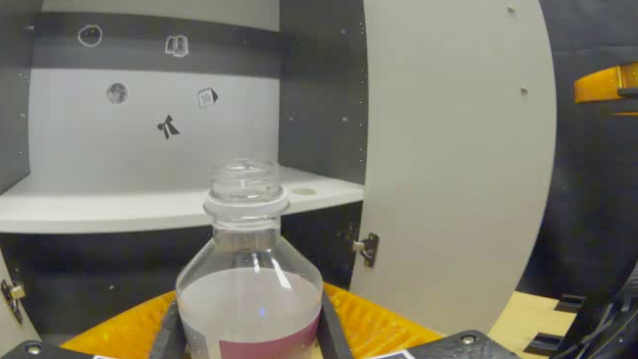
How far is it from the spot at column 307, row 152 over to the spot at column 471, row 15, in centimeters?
40.6 cm
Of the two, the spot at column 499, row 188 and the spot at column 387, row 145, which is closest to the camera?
the spot at column 499, row 188
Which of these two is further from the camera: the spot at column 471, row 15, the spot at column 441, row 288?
the spot at column 441, row 288
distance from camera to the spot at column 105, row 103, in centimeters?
44.4 cm
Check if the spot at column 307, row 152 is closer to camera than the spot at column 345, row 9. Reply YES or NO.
NO
